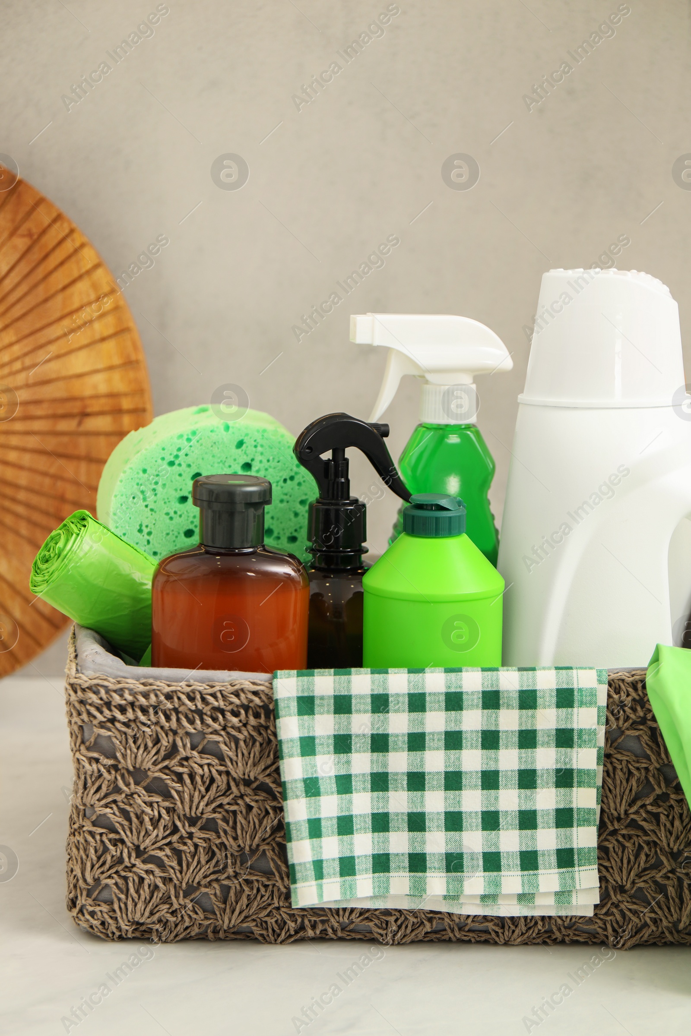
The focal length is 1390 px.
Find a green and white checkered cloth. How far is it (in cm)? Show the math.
Position in the image: (445, 788)
Opposite edges: (283, 779), (597, 798)
Size in the image = sqrt((597 - 283)**2 + (798 - 779)**2) = 315 px
Actual size ~ 17.8 cm
Depth = focal length * actual size / size in the image = 1390 * 17.8 / 315 = 78.5 cm
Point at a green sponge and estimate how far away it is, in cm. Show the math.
Position in the image: (190, 456)
Opposite edges: (99, 485), (305, 472)
Size in the image = sqrt((305 - 99)**2 + (485 - 472)**2) = 206 px
Actual size ~ 13.9 cm
Depth = focal length * actual size / size in the image = 1390 * 13.9 / 206 = 93.8 cm
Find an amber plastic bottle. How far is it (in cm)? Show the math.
Position in the image: (230, 589)
Opposite edges: (228, 667), (234, 475)
Size in the image = sqrt((234 - 228)**2 + (667 - 475)**2) = 192 px
Actual size ~ 11.2 cm
Depth = focal length * actual size / size in the image = 1390 * 11.2 / 192 = 81.1 cm
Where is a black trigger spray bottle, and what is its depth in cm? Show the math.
Position in the image: (339, 536)
Opposite edges: (333, 668), (345, 413)
Size in the image = sqrt((345 - 333)**2 + (668 - 413)**2) = 255 px
Actual size ~ 16.0 cm
Depth = focal length * actual size / size in the image = 1390 * 16.0 / 255 = 87.2 cm
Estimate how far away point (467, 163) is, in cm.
124.5
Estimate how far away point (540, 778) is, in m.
0.790
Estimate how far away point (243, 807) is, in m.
0.789
